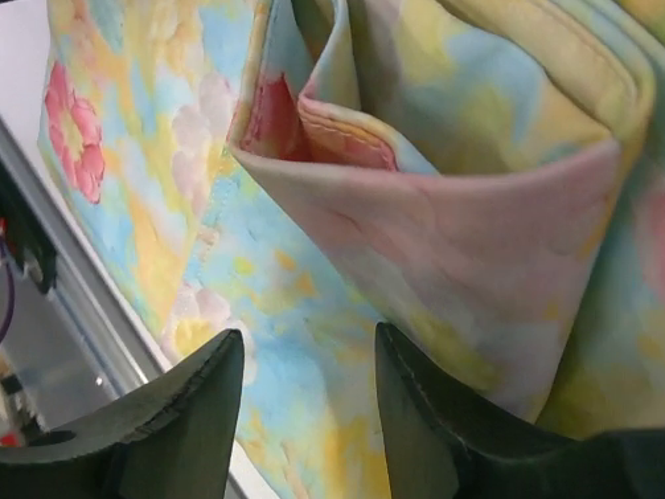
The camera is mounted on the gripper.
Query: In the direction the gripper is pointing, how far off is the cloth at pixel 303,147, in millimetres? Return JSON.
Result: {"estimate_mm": 20}
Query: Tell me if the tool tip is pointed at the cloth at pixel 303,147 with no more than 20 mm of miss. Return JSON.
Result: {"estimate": false}
